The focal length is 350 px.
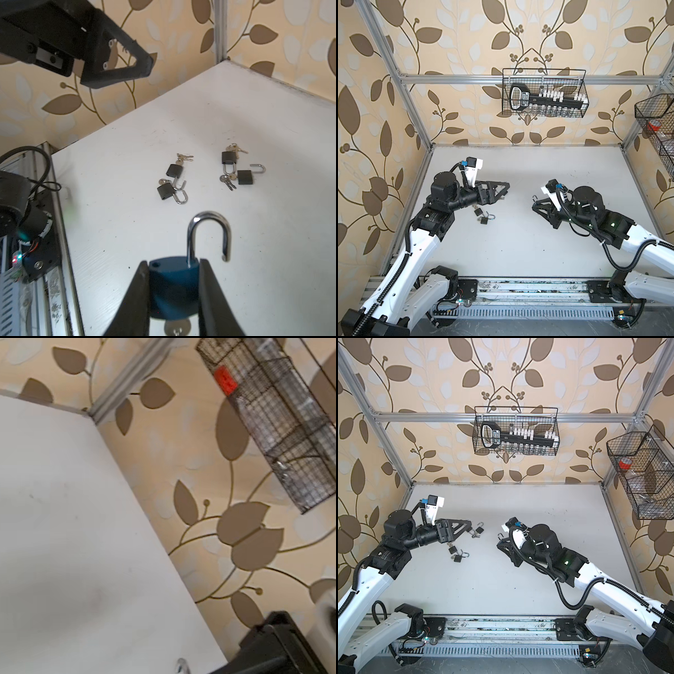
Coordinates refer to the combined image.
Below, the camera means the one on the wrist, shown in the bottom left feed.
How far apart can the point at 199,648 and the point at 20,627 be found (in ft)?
1.337

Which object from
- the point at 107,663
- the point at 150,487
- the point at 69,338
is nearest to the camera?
the point at 107,663

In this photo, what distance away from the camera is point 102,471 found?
31.31 inches

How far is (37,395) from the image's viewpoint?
0.778m

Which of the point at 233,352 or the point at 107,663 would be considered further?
the point at 233,352

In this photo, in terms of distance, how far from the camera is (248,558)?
31.95 inches

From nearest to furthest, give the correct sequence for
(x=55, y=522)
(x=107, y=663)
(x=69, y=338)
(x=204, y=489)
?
(x=107, y=663) → (x=55, y=522) → (x=69, y=338) → (x=204, y=489)

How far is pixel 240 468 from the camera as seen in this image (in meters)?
0.815

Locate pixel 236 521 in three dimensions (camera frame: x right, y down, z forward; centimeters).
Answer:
(15.8, 3.9, 82.3)

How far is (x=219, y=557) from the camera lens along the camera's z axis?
84.2 centimetres

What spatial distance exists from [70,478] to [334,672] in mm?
573

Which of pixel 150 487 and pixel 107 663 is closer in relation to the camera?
pixel 107 663

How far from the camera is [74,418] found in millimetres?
831

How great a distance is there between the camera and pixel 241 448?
81.4 centimetres

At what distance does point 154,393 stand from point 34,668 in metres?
0.687

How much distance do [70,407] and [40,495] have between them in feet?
1.192

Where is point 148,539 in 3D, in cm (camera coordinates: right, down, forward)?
(-4.6, 7.5, 79.3)

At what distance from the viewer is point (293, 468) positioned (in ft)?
2.159

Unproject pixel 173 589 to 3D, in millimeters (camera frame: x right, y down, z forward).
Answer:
(9, 177, 753)

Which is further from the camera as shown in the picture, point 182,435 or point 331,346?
point 182,435

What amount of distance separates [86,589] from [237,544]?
1.336 ft

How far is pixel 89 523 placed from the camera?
651 millimetres

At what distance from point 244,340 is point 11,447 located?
513 mm
